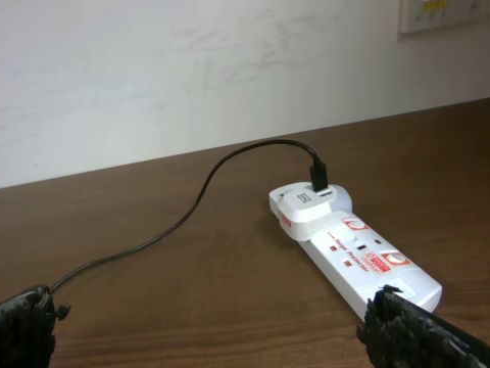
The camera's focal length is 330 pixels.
<question>Give the along-axis distance from the fingertip plane to the socket at pixel (355,250). (Unit: mm)</question>
<answer>About 177 mm</answer>
<question>To get my fingers lined up with the socket at pixel (355,250), which way and how far do I move sideways? (Unit: mm)</question>
<answer>Right: 127 mm</answer>
<question>what sideways move puts the gripper in line with the charger at pixel (311,199)? (Unit: mm)</question>
<answer>Right: 95 mm</answer>
